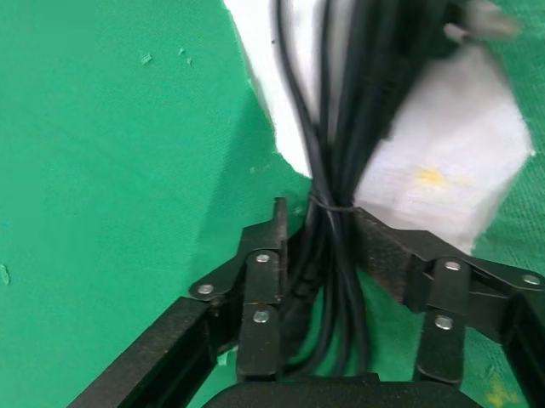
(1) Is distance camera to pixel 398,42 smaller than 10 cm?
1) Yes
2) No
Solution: 2
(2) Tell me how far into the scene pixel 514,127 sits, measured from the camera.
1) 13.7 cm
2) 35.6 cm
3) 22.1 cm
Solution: 1
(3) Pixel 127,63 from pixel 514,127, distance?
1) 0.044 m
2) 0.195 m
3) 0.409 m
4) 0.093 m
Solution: 2
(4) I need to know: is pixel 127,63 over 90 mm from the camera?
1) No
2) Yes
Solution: 2
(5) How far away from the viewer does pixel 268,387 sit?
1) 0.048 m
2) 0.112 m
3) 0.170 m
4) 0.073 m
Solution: 4
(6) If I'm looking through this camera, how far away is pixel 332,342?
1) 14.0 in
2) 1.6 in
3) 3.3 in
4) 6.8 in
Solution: 4
